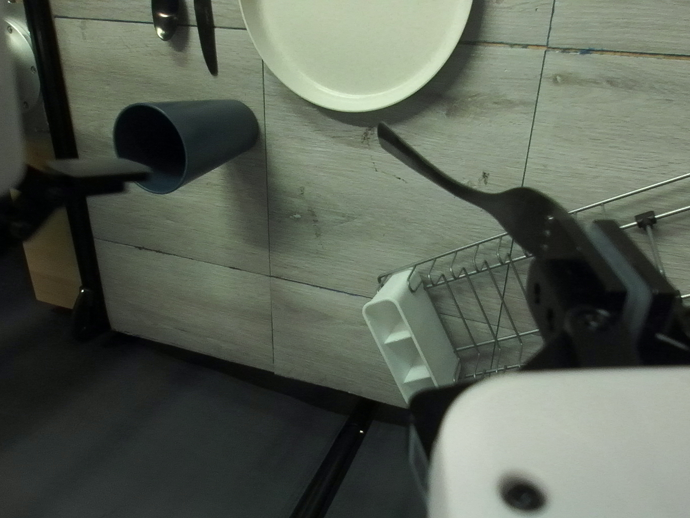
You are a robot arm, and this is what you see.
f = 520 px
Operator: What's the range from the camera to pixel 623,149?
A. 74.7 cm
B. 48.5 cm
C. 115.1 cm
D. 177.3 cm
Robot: B. 48.5 cm
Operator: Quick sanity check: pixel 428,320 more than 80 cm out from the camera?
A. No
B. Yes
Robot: A. No
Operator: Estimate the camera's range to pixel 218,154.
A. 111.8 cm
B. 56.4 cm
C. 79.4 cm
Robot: B. 56.4 cm
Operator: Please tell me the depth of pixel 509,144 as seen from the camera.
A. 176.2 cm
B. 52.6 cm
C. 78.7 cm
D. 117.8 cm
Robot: B. 52.6 cm
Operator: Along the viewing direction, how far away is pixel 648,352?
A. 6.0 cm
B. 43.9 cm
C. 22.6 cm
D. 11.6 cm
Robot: D. 11.6 cm
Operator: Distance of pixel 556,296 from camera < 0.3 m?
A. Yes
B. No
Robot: A. Yes
